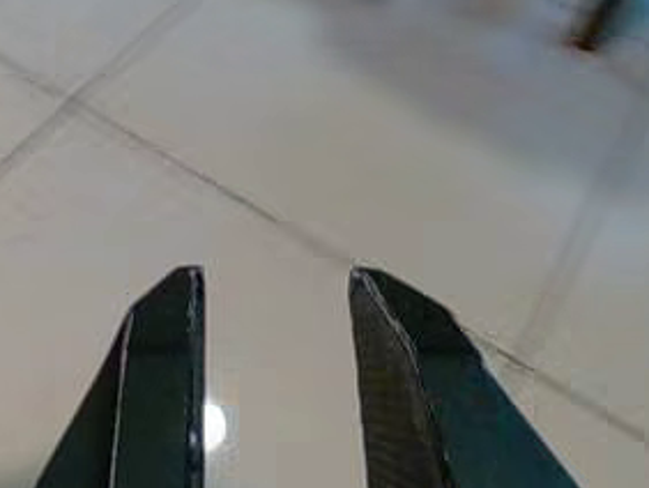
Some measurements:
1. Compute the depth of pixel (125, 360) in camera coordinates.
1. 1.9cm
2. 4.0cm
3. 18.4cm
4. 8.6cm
4.
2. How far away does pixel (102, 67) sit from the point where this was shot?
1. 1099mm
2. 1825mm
1.
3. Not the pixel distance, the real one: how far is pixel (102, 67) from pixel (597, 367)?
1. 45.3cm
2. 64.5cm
2.
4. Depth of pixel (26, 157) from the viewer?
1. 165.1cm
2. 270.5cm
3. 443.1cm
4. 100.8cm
4.
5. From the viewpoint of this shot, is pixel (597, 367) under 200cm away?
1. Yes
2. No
1.
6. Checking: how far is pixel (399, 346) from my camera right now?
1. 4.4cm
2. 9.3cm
2.
